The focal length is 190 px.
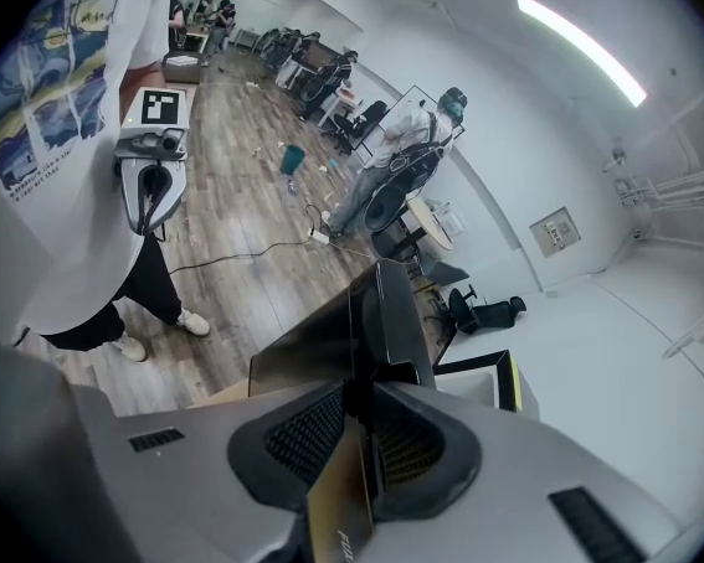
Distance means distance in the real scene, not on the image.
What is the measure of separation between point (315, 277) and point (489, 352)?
192.1cm

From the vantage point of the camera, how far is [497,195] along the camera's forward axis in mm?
1988

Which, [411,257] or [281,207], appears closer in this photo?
[281,207]

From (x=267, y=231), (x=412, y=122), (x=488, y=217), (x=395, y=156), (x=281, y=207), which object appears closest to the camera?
(x=412, y=122)

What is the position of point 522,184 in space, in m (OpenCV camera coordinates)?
(2.131, -1.264, 1.722)

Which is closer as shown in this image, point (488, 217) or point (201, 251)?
point (201, 251)

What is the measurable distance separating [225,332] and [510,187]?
3309 mm

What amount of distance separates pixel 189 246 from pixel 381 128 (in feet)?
10.730

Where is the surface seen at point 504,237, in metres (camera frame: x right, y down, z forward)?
(2.047, -0.614, 2.074)

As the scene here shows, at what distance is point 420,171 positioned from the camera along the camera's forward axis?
1374 mm

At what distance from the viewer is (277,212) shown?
5.480 ft

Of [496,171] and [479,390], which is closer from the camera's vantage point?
[479,390]

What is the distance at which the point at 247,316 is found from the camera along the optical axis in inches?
45.15

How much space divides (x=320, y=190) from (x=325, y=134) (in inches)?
77.48

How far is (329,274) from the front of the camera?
172.9 centimetres

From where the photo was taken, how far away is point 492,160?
189.1 centimetres

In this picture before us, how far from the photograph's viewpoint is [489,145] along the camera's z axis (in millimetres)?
1846

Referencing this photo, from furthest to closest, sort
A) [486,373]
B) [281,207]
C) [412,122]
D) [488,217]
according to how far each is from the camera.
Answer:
1. [488,217]
2. [281,207]
3. [412,122]
4. [486,373]

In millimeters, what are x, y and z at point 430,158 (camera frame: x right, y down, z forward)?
(591, -959, 1240)

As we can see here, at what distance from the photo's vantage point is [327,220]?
78.10 inches

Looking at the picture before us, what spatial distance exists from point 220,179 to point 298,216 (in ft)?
2.709

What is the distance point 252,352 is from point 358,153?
3525 mm

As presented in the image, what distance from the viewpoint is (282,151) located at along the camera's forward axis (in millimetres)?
2130
